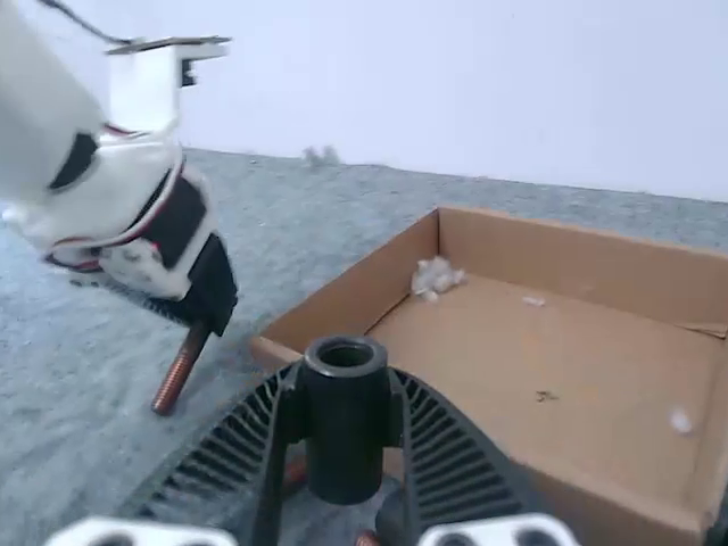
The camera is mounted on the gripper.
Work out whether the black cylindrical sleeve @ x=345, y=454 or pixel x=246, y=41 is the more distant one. I'd go with pixel x=246, y=41.
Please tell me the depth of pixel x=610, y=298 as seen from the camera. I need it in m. The camera is 0.33 m from pixel x=610, y=298.
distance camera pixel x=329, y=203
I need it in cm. About 54 cm.
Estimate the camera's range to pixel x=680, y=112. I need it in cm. 43 cm.
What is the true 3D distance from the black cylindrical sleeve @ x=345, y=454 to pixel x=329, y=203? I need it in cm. Roughly 44 cm in a straight line.
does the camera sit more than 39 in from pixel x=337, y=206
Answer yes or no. No
